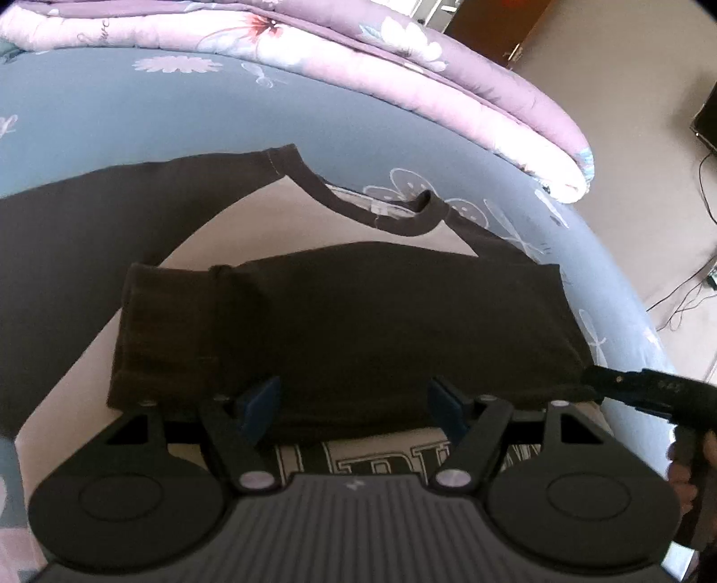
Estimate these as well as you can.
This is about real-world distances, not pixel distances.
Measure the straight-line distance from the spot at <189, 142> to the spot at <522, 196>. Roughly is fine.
~57 centimetres
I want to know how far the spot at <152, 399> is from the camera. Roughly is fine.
~12 centimetres
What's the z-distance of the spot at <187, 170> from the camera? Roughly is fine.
~21 centimetres
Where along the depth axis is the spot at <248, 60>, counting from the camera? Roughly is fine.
~47 centimetres
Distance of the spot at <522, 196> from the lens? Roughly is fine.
~56 centimetres
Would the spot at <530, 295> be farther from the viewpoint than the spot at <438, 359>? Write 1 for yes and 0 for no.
1
